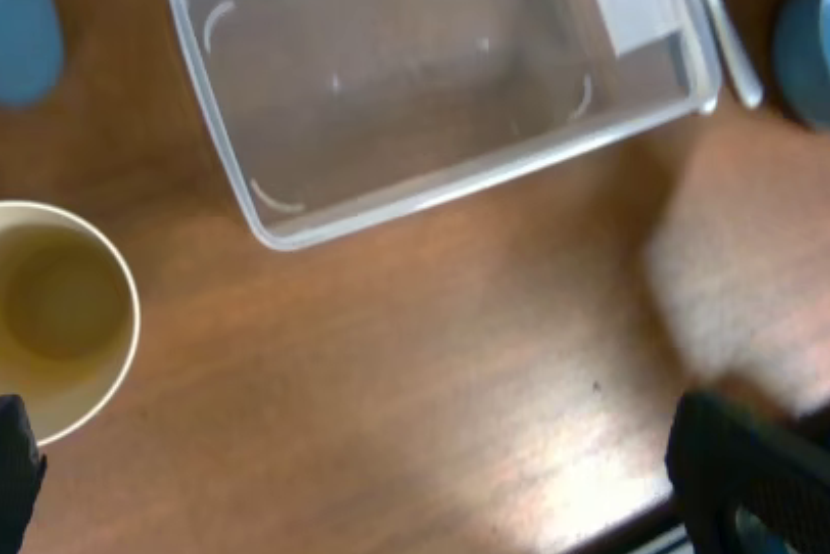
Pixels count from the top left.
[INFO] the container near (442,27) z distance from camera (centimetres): 48.2
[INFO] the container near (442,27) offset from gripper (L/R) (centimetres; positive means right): 5.9
